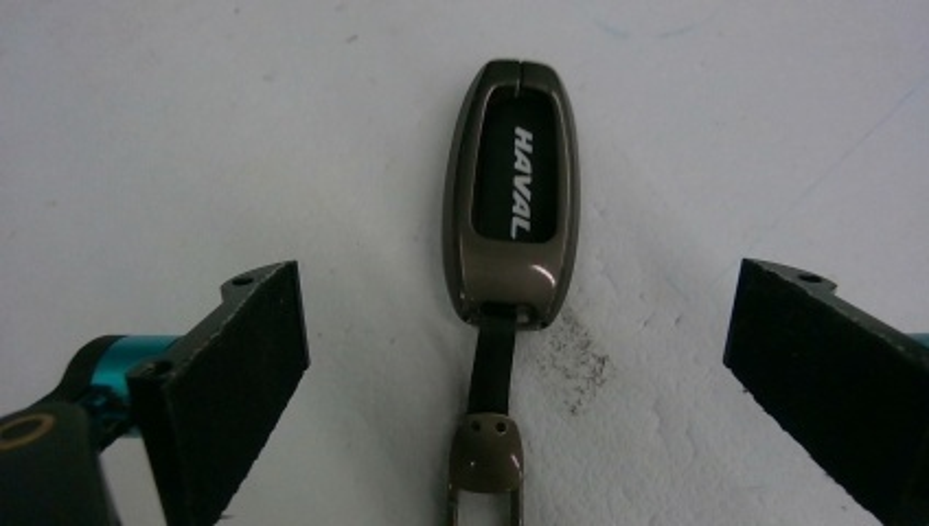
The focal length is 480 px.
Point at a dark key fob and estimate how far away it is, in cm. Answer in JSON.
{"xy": [511, 185], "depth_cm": 14.4}
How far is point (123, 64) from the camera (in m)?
0.166
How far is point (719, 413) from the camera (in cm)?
14.3
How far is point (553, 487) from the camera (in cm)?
13.6
